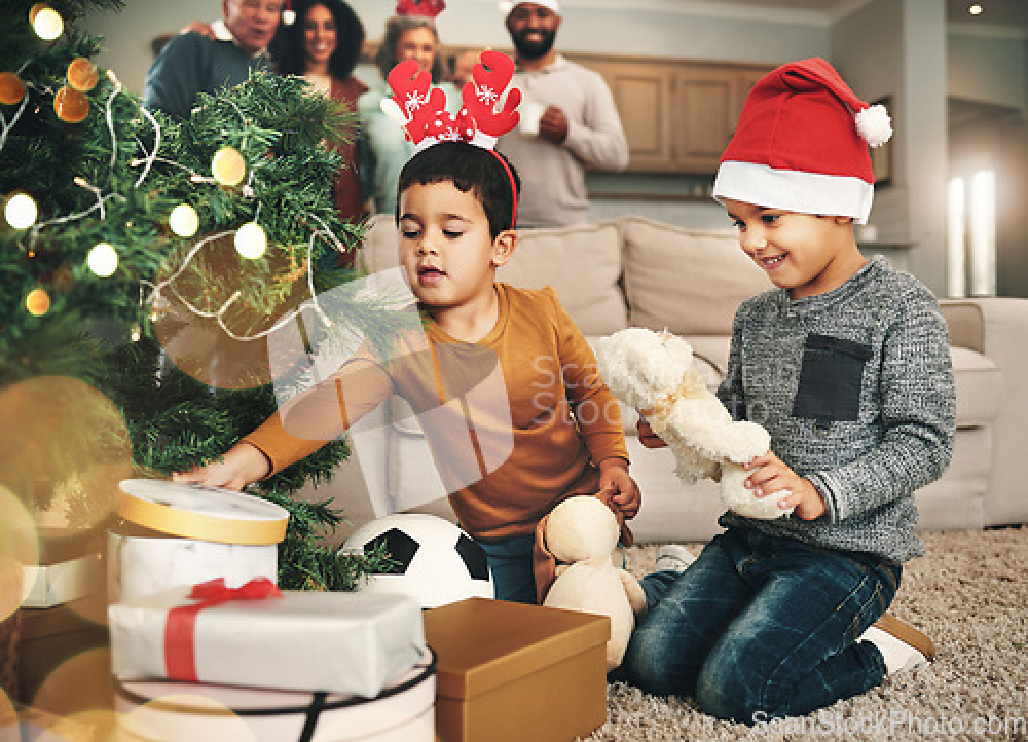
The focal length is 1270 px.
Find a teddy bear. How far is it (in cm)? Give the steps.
Position in the image: (687, 416)
Edge pixels: (613, 334), (778, 516)
Apparent span = sqrt((778 - 613)**2 + (516 - 334)**2) = 246 px
Physical span ~ 32.8 cm
Depth = focal length * physical span / apparent span = 1270 * 32.8 / 246 = 169.3 cm
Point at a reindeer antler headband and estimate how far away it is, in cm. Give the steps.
Position in the image: (471, 116)
Edge pixels: (383, 99), (519, 118)
Apparent span = sqrt((519 - 383)**2 + (118 - 99)**2) = 137 px
Physical span ~ 20.9 cm
Depth = focal length * physical span / apparent span = 1270 * 20.9 / 137 = 193.7 cm
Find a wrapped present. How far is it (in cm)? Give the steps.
Position in the image: (268, 638)
Edge pixels: (112, 634), (424, 642)
Apparent span = sqrt((424 - 112)**2 + (642 - 634)**2) = 312 px
Physical span ~ 32.2 cm
Depth = focal length * physical span / apparent span = 1270 * 32.2 / 312 = 131.1 cm
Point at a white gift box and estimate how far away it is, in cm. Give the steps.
Position in the image: (276, 712)
Edge pixels: (120, 716), (432, 712)
Apparent span = sqrt((432 - 120)**2 + (716 - 712)**2) = 312 px
Physical span ~ 32.1 cm
Depth = focal length * physical span / apparent span = 1270 * 32.1 / 312 = 130.7 cm
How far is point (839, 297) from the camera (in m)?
1.836
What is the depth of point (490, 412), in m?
1.945
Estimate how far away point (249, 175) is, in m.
1.570
